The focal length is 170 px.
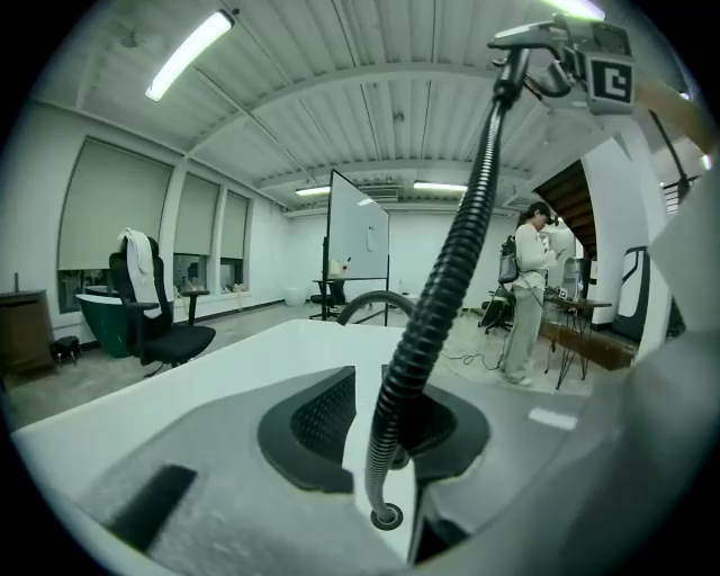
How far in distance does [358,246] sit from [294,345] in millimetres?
1028

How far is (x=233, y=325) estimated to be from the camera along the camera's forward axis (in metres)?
2.469

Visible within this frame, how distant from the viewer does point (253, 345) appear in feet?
2.391

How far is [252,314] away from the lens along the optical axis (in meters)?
3.198

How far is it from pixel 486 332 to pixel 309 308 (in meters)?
3.634

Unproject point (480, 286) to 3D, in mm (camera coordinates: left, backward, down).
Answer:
(-2960, -3848, 40)

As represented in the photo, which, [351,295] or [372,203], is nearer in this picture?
[372,203]

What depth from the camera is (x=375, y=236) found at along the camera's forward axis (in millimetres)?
1897

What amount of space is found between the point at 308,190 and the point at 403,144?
2042 mm

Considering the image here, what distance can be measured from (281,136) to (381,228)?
6.862 feet

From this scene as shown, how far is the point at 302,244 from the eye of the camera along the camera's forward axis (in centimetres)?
459.0

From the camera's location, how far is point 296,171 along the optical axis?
114.85 inches

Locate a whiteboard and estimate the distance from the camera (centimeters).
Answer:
(360, 231), 161.0 centimeters

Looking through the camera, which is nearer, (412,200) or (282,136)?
(282,136)

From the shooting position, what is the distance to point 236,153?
6.710 feet

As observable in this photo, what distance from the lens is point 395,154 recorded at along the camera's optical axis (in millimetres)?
2439

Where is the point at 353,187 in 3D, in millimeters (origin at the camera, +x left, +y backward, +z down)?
(99, -1466, -913)

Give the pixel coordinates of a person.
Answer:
(528, 296)

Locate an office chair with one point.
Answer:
(159, 321)
